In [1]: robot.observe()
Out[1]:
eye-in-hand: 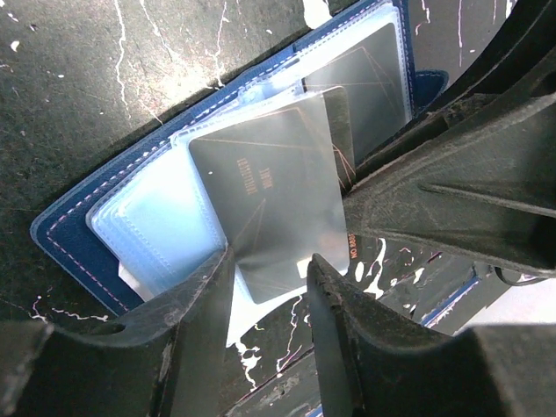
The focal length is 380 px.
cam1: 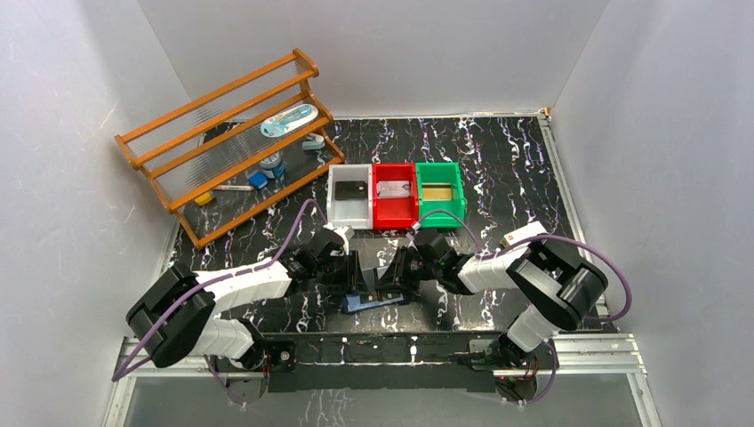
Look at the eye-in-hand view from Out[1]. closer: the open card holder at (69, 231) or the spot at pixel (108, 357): The spot at pixel (108, 357).
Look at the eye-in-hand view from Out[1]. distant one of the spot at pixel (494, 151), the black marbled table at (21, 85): The spot at pixel (494, 151).
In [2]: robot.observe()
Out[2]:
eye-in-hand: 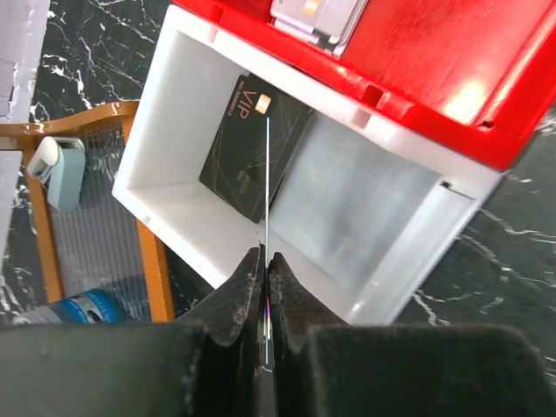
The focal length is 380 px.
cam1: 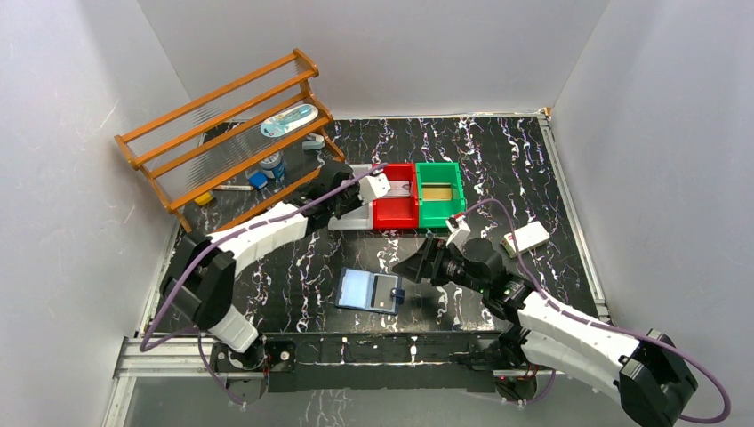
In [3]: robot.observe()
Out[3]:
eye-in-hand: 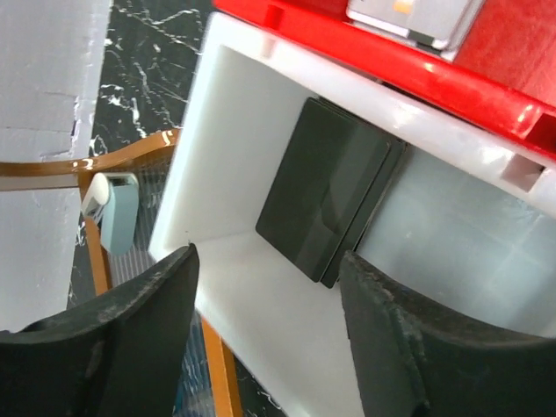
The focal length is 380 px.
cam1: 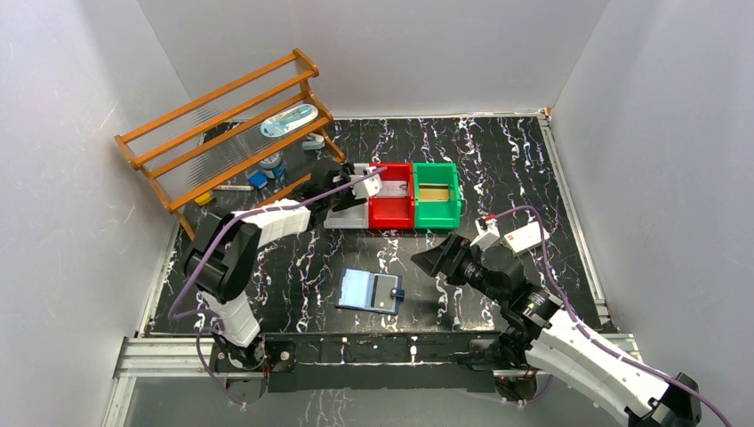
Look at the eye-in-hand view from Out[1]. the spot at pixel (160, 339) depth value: 63 millimetres.
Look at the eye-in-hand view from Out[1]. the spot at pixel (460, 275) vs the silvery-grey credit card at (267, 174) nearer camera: The silvery-grey credit card at (267, 174).
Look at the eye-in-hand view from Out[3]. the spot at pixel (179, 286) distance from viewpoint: 129 millimetres.
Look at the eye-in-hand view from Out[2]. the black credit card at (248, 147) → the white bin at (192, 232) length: 71 millimetres.
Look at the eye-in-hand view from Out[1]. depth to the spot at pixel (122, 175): 113 millimetres.
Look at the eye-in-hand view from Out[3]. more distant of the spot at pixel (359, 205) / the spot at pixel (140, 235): The spot at pixel (140, 235).
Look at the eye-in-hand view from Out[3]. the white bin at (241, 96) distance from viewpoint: 167 millimetres.
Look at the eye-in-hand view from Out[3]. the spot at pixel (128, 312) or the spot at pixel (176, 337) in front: The spot at pixel (128, 312).
